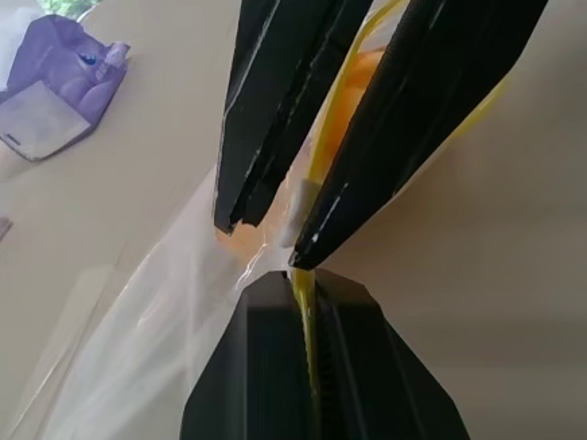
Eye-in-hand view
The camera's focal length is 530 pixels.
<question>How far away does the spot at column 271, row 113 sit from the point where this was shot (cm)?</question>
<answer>8.0cm</answer>
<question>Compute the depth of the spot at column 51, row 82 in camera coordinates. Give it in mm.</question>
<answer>380mm</answer>
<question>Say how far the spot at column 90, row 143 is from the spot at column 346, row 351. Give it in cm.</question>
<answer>37.6cm</answer>
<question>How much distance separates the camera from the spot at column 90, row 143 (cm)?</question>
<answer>40.0cm</answer>
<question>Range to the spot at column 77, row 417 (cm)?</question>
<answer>21.2cm</answer>
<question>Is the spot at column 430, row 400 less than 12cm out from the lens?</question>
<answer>Yes</answer>
